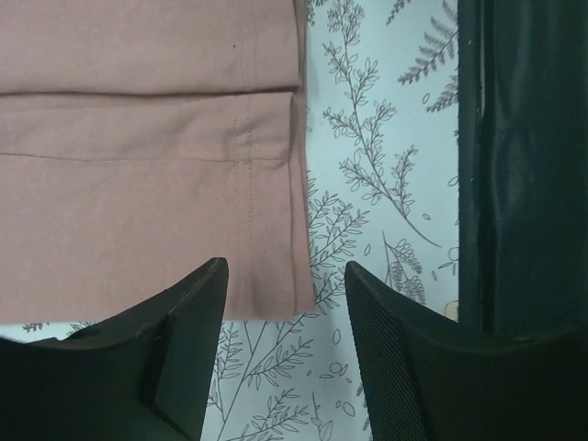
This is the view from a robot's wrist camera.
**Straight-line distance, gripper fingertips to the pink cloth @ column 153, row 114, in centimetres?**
about 10.2 centimetres

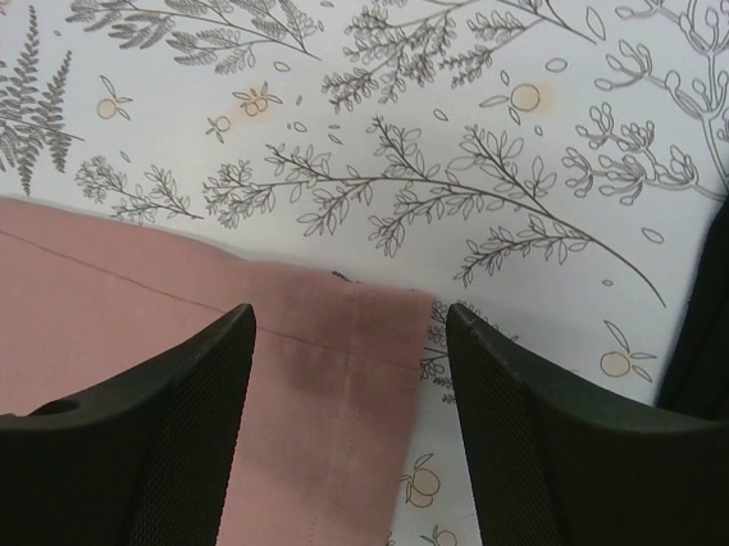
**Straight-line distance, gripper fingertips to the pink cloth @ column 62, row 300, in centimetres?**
about 13.0 centimetres

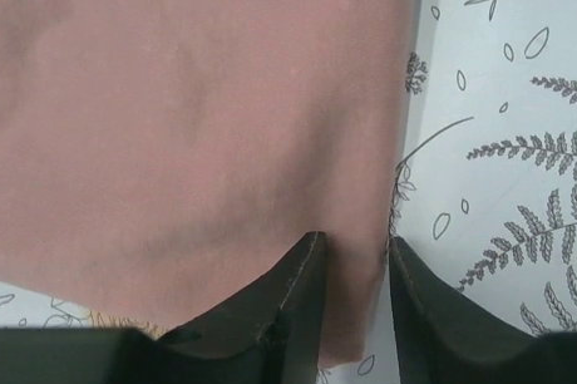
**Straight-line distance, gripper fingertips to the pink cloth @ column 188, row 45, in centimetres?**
about 8.0 centimetres

